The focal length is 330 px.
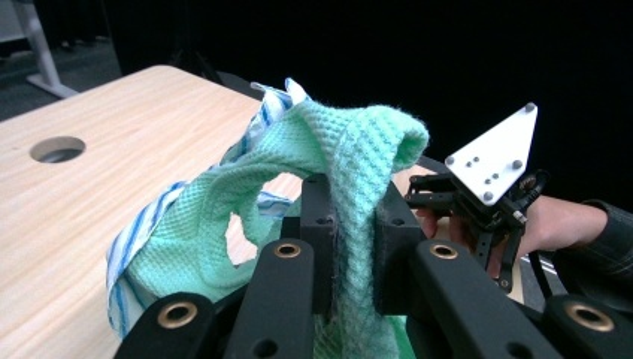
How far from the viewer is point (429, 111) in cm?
109.3

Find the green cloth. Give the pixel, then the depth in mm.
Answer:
(351, 172), 87 mm

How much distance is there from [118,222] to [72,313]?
0.290 feet

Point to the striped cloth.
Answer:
[150,225]

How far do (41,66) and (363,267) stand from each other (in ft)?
6.32

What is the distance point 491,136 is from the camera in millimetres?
266

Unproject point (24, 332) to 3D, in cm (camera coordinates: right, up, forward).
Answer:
(-20.1, -10.5, 22.2)

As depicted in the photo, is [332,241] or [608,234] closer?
[332,241]

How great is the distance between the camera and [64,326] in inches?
9.02

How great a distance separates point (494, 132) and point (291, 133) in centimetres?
21.8

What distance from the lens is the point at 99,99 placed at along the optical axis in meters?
0.44

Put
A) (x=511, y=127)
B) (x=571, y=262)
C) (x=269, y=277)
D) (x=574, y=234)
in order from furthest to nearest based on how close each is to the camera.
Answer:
(x=571, y=262)
(x=574, y=234)
(x=511, y=127)
(x=269, y=277)

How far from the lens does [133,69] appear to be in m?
1.44

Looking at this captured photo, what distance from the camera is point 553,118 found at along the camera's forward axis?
0.93 meters

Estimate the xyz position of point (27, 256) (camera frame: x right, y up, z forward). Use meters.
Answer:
(-0.235, -0.062, 0.261)

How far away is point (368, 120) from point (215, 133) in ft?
1.25

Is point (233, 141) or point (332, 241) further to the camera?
point (233, 141)

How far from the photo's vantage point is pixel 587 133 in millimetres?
900

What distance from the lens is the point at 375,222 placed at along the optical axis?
8.3cm
